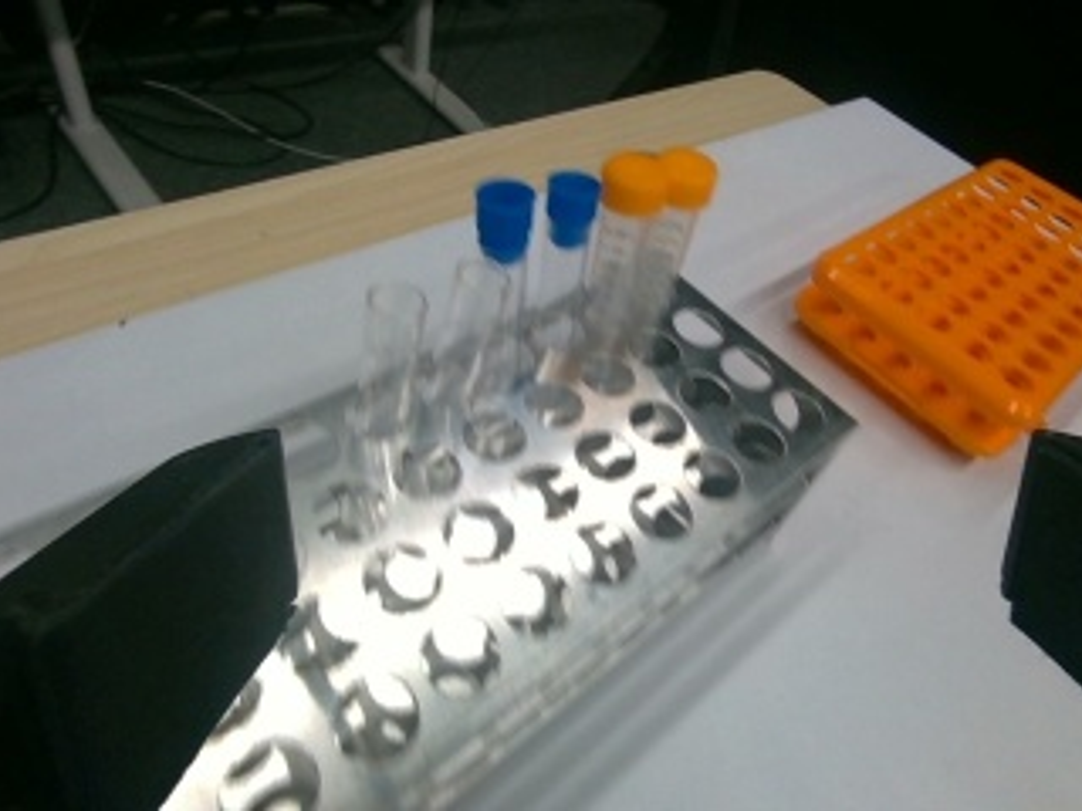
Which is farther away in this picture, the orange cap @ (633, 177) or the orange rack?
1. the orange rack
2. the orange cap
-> 1. the orange rack
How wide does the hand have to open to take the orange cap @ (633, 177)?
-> 2 cm.
